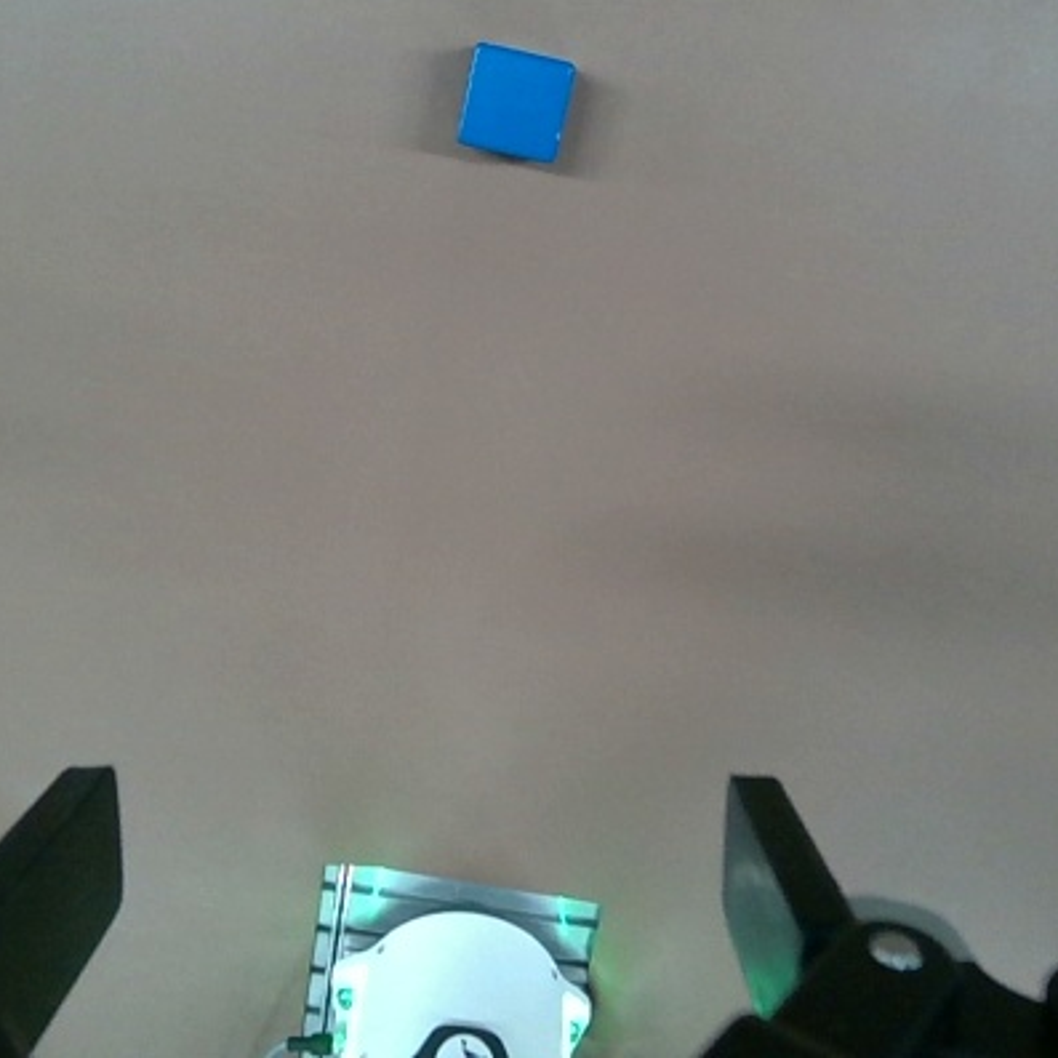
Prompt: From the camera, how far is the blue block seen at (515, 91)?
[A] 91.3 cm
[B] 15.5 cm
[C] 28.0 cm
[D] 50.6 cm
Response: [D] 50.6 cm

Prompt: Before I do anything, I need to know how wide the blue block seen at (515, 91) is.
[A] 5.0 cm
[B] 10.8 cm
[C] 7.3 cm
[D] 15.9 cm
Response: [A] 5.0 cm

